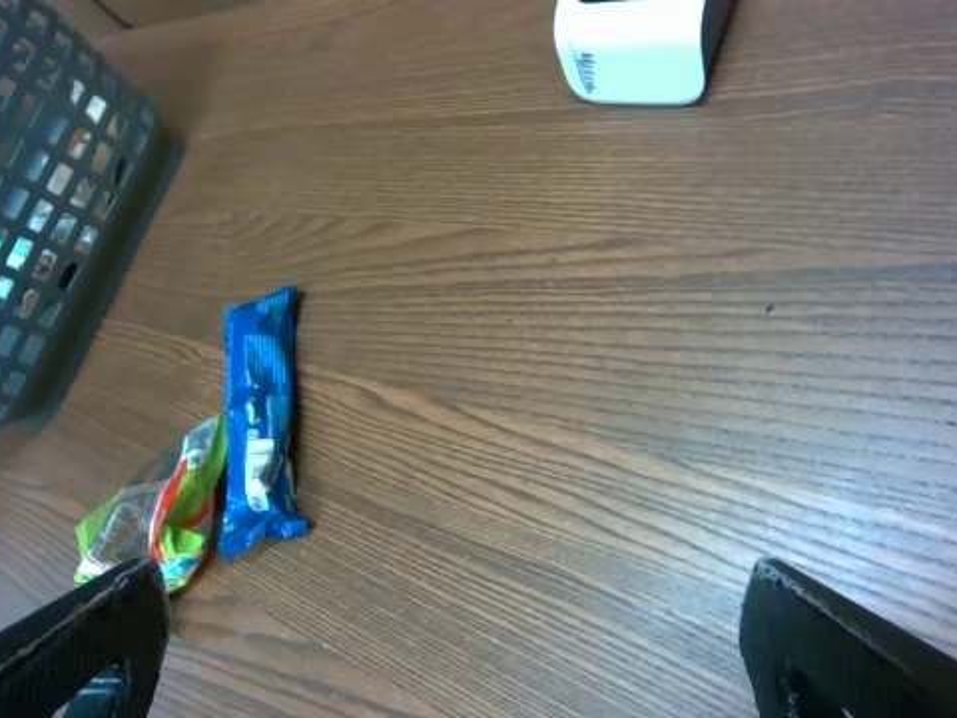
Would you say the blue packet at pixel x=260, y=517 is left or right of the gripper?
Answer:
Left
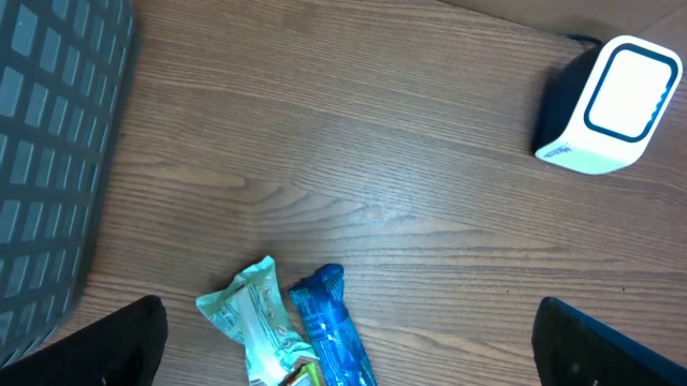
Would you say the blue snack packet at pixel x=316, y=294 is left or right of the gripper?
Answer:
Left
